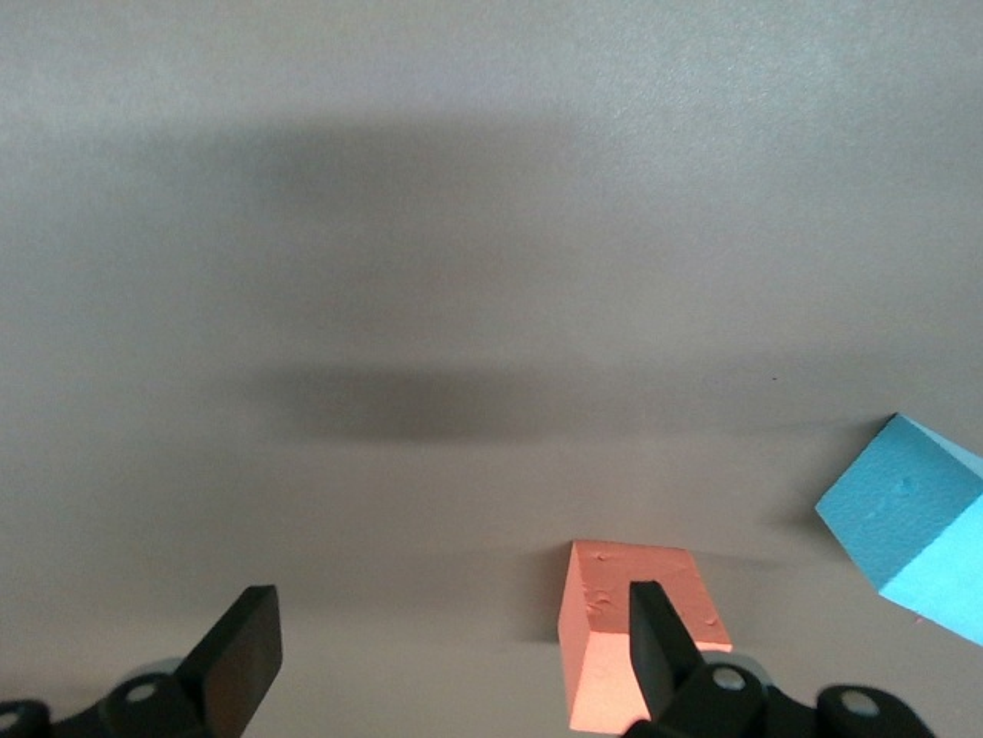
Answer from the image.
**Question:** In a frame centered on the orange block located at (605, 703) with image x pointing right, is the x coordinate of the cyan block located at (902, 511) negative or positive?
**Answer:** positive

**Question:** If the image were cropped to keep only x < width / 2, would the cyan block located at (902, 511) be cut out?
**Answer:** yes

